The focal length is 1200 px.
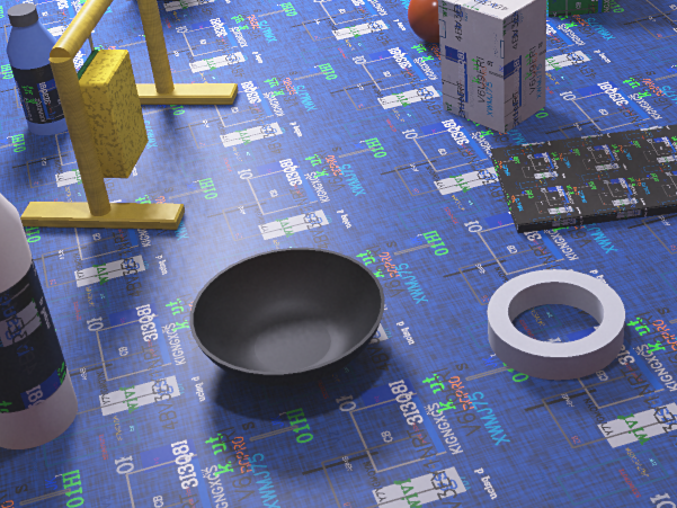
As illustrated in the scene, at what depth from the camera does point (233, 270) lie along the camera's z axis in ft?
3.364

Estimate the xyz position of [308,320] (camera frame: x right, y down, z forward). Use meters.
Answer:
(-0.026, 0.056, 1.020)

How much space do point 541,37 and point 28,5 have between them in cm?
53.3

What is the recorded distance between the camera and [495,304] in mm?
983

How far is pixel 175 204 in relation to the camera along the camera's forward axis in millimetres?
1165

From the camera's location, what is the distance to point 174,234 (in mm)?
1145

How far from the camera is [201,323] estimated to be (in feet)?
3.233

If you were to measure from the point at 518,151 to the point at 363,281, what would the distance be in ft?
0.875

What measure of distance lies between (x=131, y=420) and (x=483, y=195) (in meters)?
0.407

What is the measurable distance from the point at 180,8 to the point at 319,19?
0.628 ft

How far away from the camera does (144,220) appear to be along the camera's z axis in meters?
1.150

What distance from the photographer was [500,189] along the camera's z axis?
1.153 meters

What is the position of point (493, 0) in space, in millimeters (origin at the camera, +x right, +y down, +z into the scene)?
(153, -249, 1185)

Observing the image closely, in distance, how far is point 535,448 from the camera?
34.91 inches

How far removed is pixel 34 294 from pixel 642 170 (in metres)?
0.582

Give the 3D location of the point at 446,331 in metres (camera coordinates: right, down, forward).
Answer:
(0.090, 0.064, 0.999)

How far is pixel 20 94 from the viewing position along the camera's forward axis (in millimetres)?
1296
